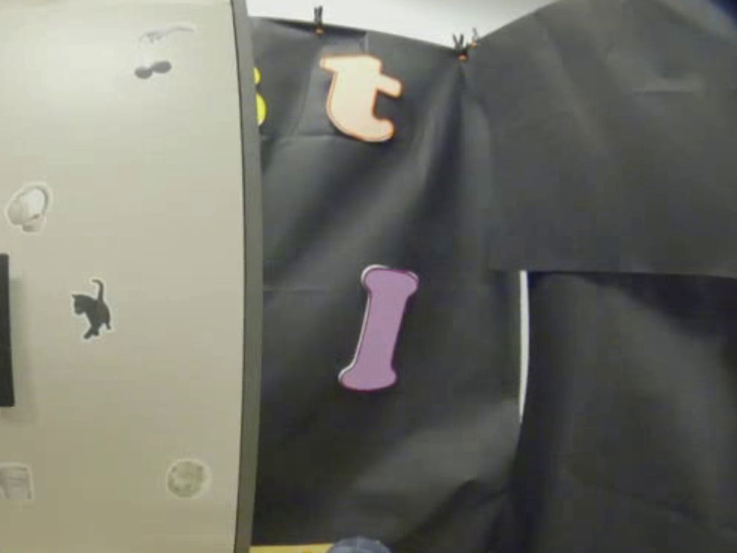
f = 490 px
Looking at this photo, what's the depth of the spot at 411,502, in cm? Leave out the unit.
103.8

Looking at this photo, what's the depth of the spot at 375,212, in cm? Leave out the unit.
104.3

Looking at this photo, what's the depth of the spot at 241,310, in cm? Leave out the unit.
41.3

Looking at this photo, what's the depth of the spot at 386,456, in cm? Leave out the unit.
102.3

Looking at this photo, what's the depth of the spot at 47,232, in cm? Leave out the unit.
32.4

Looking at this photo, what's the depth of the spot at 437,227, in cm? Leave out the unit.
108.7

